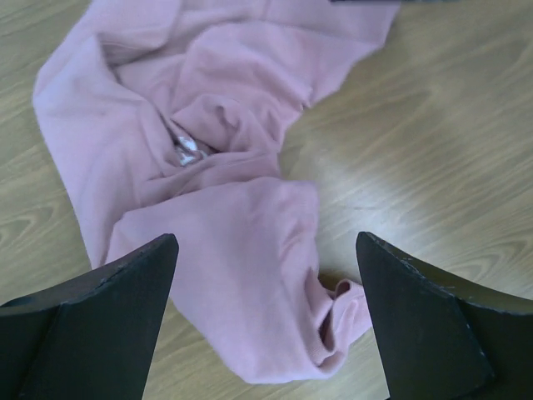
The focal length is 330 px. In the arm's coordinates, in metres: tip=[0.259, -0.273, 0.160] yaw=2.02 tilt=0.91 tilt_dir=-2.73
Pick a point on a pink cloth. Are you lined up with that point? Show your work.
Pink cloth: pixel (167, 100)
Going straight down, the gripper lands at: (260, 225)
Gap right in the image ~ -0.079 m
Gap up in the image ~ 0.108 m
Image right, in the arm's axes = (cos(yaw), sin(yaw)) = (cos(2.02), sin(2.02)) = (-0.434, 0.901)
Image up, in the arm's axes = (-sin(yaw), cos(yaw)) = (-0.901, -0.434)
Move = gap right * image right + gap up * image up = -0.079 * (-0.434, 0.901) + 0.108 * (-0.901, -0.434) = (-0.063, -0.118) m
Target = tip + move = (0.259, -0.273) + (-0.063, -0.118) = (0.196, -0.391) m
Distance to move = sqrt((-0.063)**2 + (-0.118)**2) = 0.134 m
Lined up (within 0.02 m)? 0.134 >= 0.02, so no
